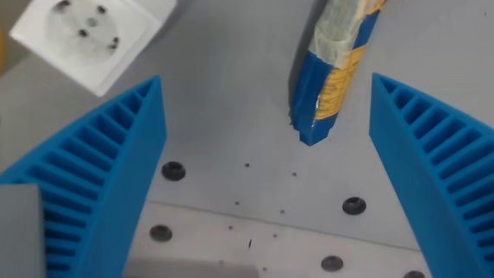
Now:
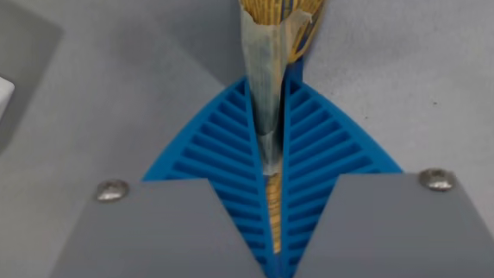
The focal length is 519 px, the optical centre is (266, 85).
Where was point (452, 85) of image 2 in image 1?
[456, 41]
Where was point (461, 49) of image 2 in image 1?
[465, 18]
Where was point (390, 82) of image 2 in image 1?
[419, 33]
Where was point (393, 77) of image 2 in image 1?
[422, 30]
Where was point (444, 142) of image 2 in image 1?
[445, 78]
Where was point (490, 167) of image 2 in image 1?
[470, 99]
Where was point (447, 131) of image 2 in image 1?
[448, 71]
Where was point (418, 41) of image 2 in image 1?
[441, 9]
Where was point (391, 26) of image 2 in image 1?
out of view
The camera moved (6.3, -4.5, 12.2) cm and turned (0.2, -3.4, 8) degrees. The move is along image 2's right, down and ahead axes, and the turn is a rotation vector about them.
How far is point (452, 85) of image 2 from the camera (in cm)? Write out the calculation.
Same point in image 1: (456, 41)
Lens distortion: small
With the camera's turn undone = (456, 41) rotated by (-0.2, 3.4, -8) degrees = (483, 13)
Parallax in y = 13 - 85 = -72 px
Pixels from centre = 13 - 85 = -72 px
Depth = (focal length * move down - pixels from centre * move ahead) / parallax = (519 * (-4.5) - (-72) * 12.2) / (-72) = (-2335.5 - (-878.4)) / (-72) = -1457.1 / (-72) = 20.2 cm
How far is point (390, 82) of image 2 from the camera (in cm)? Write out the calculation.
Same point in image 1: (419, 33)
Lens distortion: small
With the camera's turn undone = (419, 33) rotated by (-0.2, 3.4, -8) degrees = (444, 11)
Parallax in y = 11 - 82 = -71 px
Pixels from centre = 11 - 85 = -74 px
Depth = (focal length * move down - pixels from centre * move ahead) / parallax = (519 * (-4.5) - (-74) * 12.2) / (-71) = (-2335.5 - (-902.8)) / (-71) = -1432.7 / (-71) = 20.2 cm
